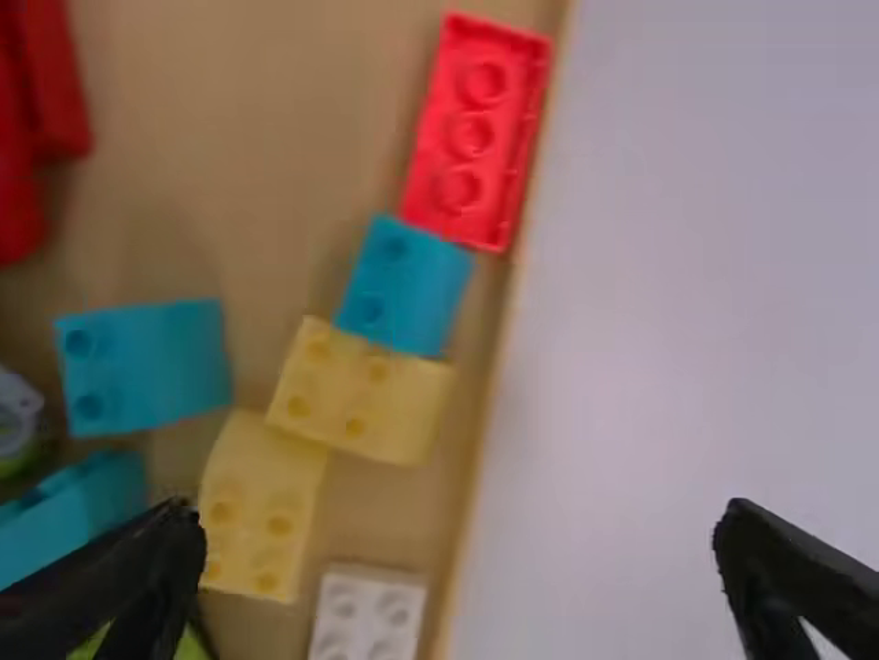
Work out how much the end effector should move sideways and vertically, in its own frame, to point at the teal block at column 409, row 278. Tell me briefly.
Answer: Go 1.2 centimeters left and 2.3 centimeters up.
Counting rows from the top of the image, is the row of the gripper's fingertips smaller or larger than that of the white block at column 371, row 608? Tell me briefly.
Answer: The row number is smaller for the gripper's fingertips.
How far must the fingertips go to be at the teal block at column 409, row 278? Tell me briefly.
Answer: About 7.1 centimeters from the teal block at column 409, row 278.
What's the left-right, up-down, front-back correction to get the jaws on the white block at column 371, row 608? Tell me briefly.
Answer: Travel 2.5 centimeters left, 7.6 centimeters down and 4.1 centimeters forward.
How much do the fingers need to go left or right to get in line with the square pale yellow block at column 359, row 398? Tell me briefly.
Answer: I'd say 2.7 centimeters left.
